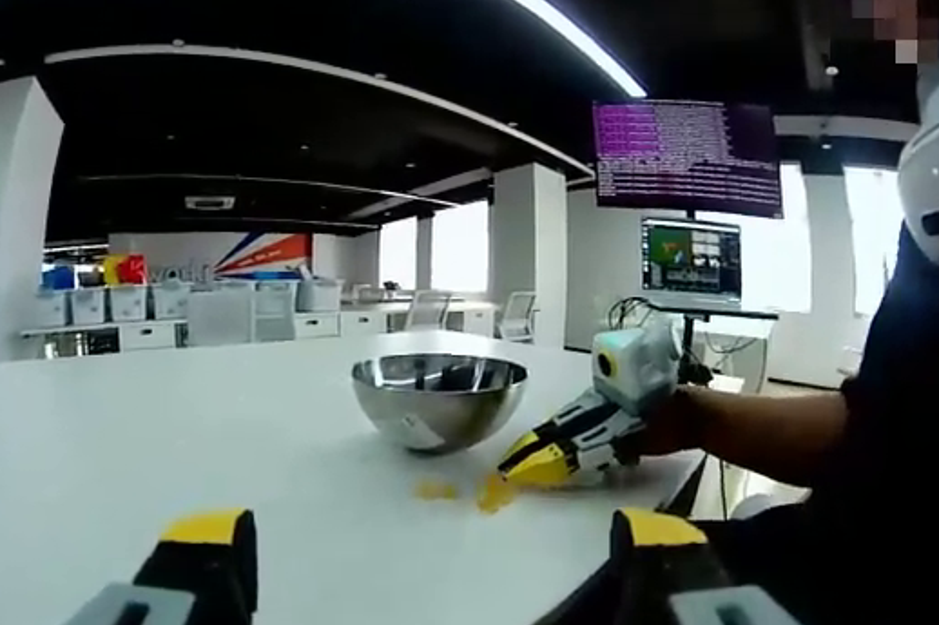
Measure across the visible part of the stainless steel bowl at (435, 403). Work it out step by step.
True size ~ 15.7 cm
Edge pixels: (359, 403), (517, 403)
Apparent size = 517 - 359 = 158 px
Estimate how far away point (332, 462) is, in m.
0.375
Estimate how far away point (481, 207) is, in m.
5.474
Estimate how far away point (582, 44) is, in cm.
180.6
